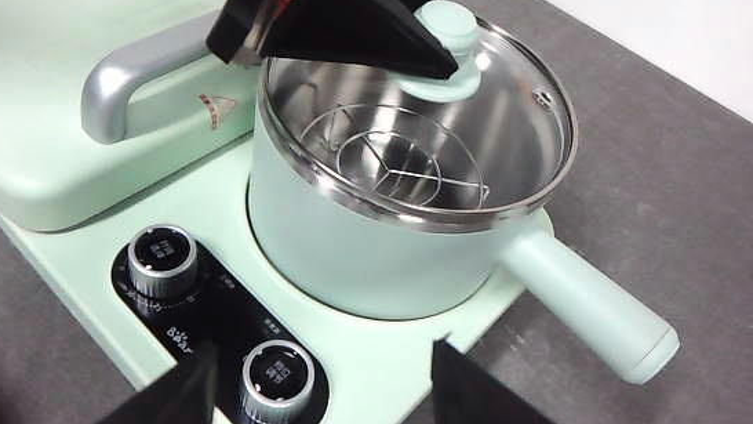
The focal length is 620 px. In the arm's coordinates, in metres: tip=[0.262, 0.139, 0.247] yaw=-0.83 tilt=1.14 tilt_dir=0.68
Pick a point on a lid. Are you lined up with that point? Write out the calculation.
Lid: pixel (520, 105)
Where the gripper would land, going straight down: below the image
Gap right in the image ≈ 0.114 m
Gap up in the image ≈ 0.206 m
Image right, in the arm's axes = (cos(yaw), sin(yaw)) = (cos(-0.83), sin(-0.83)) = (0.675, -0.738)
Image up, in the arm's axes = (-sin(yaw), cos(yaw)) = (0.738, 0.675)
Move = gap right * image right + gap up * image up = 0.114 * (0.675, -0.738) + 0.206 * (0.738, 0.675) = (0.229, 0.055) m
Goal = tip + move = (0.262, 0.139) + (0.229, 0.055) = (0.491, 0.194) m
Distance to move = sqrt(0.229^2 + 0.055^2) = 0.236 m
Lined up (within 0.02 m)? 0.236 >= 0.02, so no
